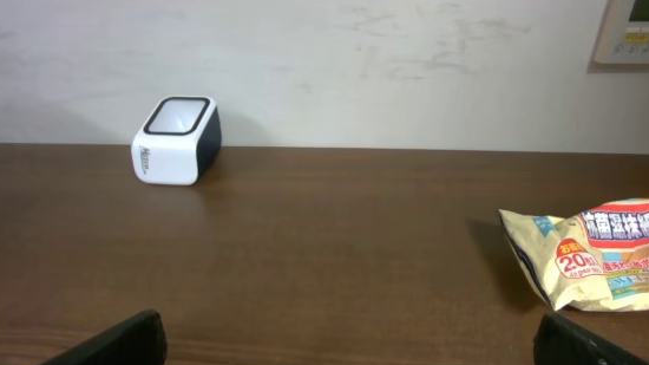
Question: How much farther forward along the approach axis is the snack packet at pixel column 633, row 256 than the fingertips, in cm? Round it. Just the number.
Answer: 21

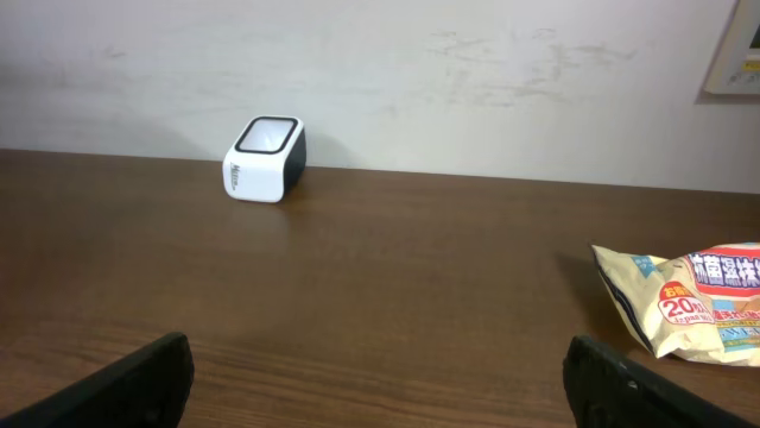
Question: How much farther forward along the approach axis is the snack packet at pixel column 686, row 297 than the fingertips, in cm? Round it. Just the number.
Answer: 17

